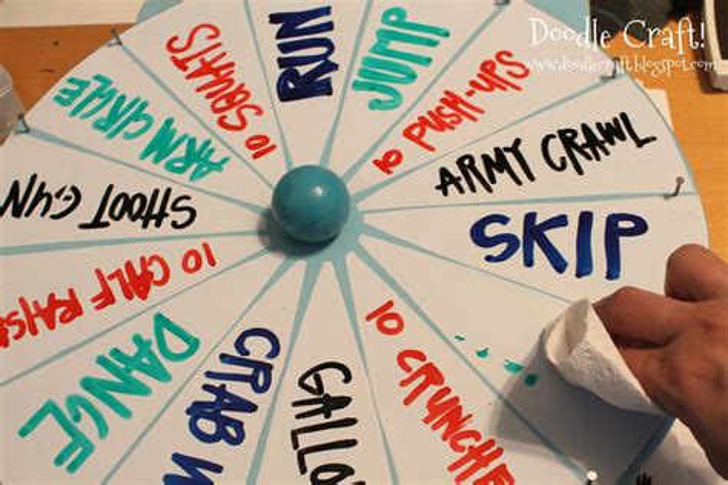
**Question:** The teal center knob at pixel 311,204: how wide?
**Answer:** 4 centimeters

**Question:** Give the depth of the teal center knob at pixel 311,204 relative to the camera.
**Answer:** 63 centimeters

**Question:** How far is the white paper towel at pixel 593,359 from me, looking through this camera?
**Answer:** 57 centimeters

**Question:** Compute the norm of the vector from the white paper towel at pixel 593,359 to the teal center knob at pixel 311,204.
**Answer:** 16 centimeters

